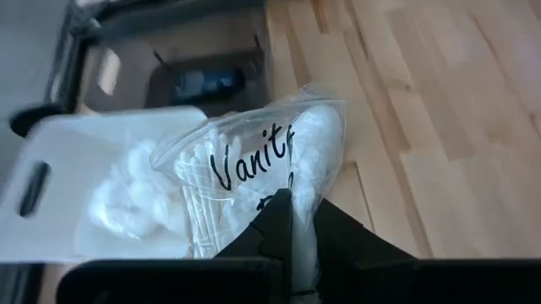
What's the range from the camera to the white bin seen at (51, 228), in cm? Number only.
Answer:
27.7
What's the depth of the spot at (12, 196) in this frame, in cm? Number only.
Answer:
25.9
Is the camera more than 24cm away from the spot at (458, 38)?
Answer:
yes
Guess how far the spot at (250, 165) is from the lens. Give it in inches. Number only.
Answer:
5.3
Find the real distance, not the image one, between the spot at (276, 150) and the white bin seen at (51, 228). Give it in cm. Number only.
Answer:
28.1
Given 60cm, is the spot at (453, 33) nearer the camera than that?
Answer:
yes
